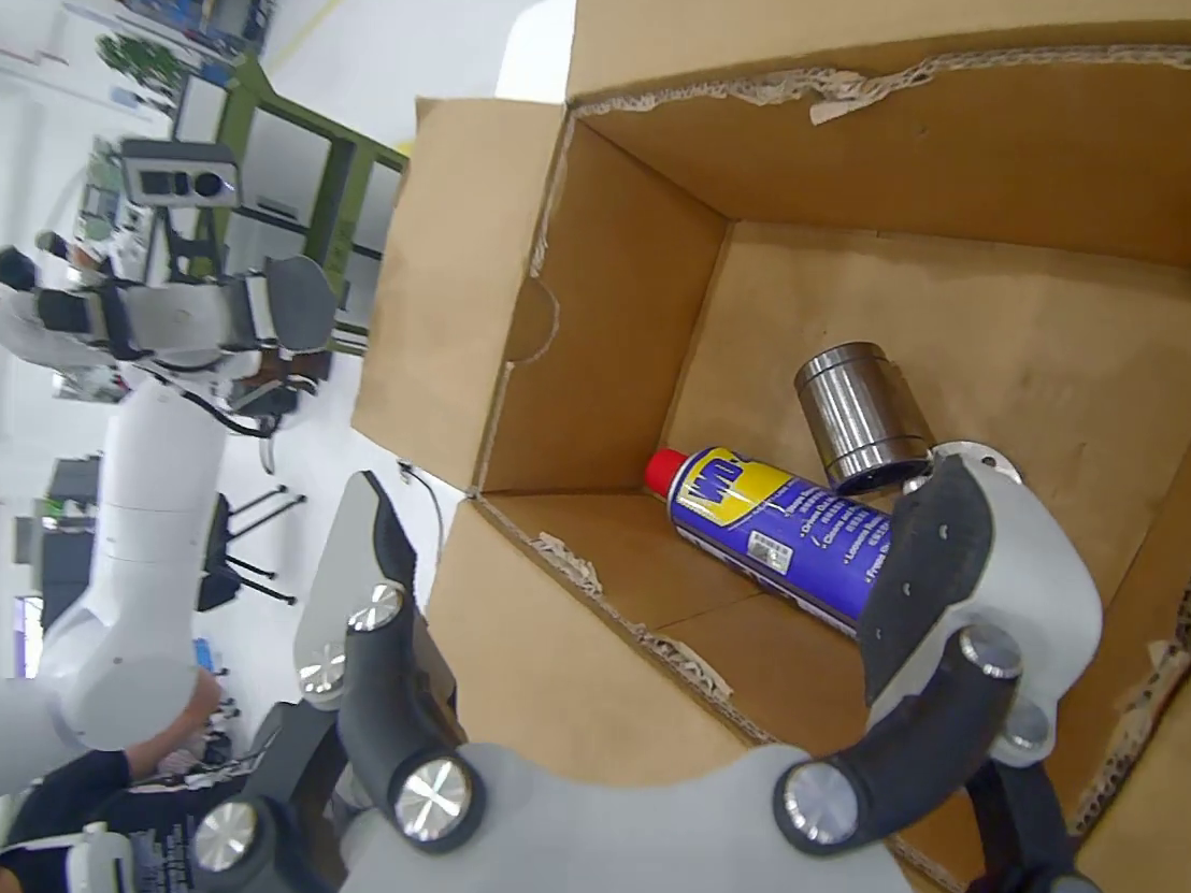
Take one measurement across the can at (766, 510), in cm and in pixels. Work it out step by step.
Actual size ≈ 6.0 cm
Edges: (743, 571), (782, 470)
Size in pixels = √((782 − 743)² + (571 − 470)²) = 108 px
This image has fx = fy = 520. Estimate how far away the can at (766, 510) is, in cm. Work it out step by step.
Distance = focal length × actual size ÷ size in pixels = 520 × 6.0 ÷ 108 = 28.9 cm
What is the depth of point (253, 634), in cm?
285.3
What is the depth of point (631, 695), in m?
0.208
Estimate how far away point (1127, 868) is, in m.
0.107
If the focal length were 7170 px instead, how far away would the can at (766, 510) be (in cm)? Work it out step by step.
Distance = focal length × actual size ÷ size in pixels = 7170 × 6.0 ÷ 108 = 398.3 cm
